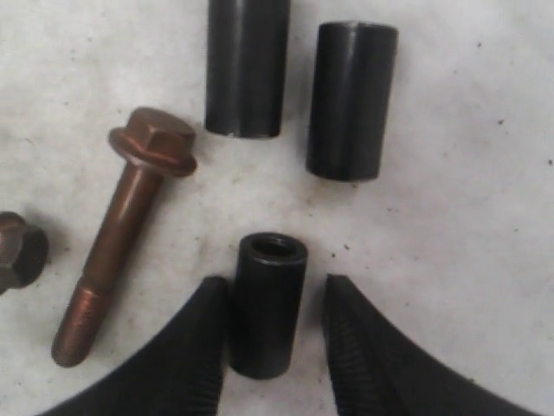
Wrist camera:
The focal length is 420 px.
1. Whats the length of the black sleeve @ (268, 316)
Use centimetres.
Roughly 4 cm
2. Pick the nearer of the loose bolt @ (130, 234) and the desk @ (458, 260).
The loose bolt
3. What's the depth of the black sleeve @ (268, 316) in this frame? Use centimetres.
Roughly 10 cm
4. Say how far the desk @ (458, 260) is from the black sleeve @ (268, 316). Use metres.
Roughly 0.06 m
